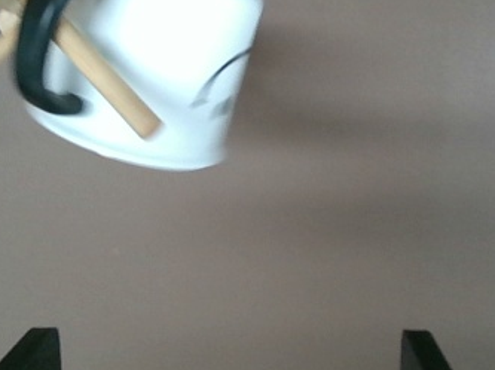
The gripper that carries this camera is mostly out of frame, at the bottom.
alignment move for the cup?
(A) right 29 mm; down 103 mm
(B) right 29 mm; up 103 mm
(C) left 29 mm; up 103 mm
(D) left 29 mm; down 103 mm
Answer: (C) left 29 mm; up 103 mm
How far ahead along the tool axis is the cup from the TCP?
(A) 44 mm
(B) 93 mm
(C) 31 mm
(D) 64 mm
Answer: (B) 93 mm
